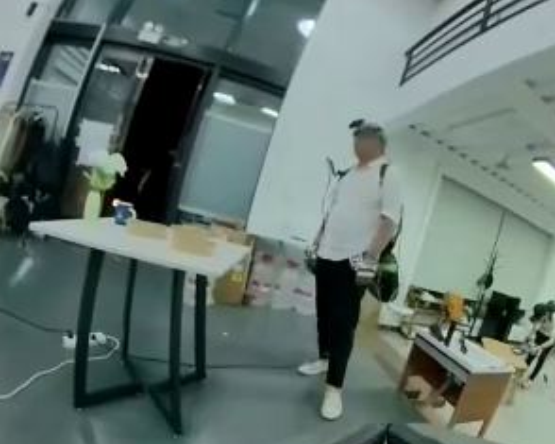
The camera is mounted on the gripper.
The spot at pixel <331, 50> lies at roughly 3.50 m from the camera.
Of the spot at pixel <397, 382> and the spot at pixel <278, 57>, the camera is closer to the spot at pixel <397, 382>.
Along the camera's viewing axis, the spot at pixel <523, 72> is 1.38 m out.
